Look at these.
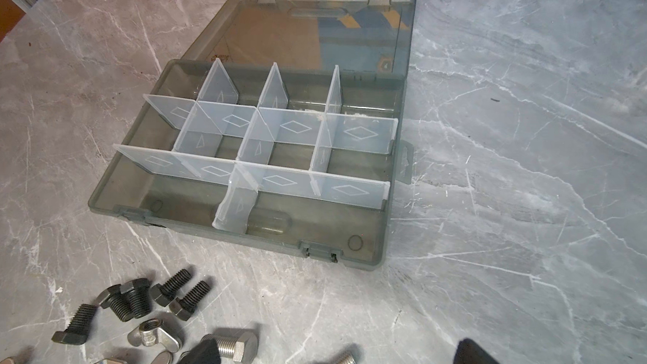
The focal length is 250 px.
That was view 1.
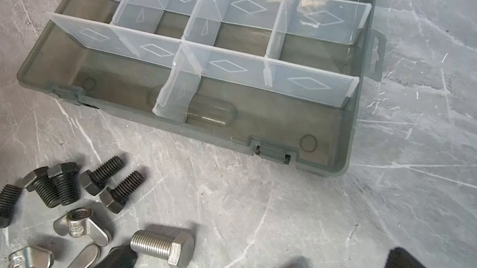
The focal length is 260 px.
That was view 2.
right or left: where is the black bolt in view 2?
left
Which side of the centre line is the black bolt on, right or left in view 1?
left
